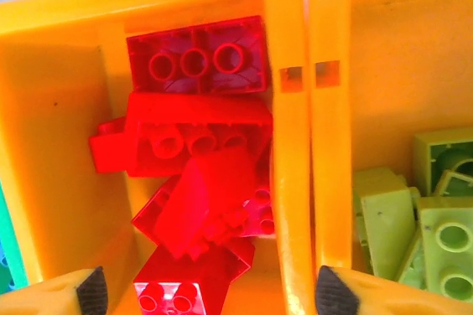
<question>Annotating this image, I draw a line starting at the gripper and ending at the small green brick seen at (454, 184). Does it head right or left?</question>
<answer>right</answer>
<question>If this photo were printed on thin paper and viewed from the printed side, on which side would the small green brick seen at (454, 184) be: left or right?</question>
<answer>right</answer>
